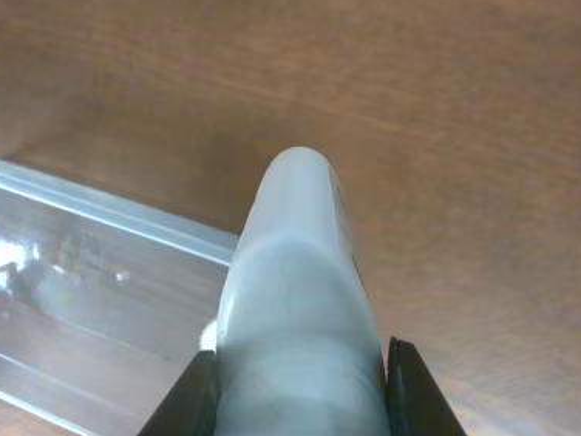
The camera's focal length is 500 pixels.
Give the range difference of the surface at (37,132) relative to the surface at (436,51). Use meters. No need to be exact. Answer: 0.07 m
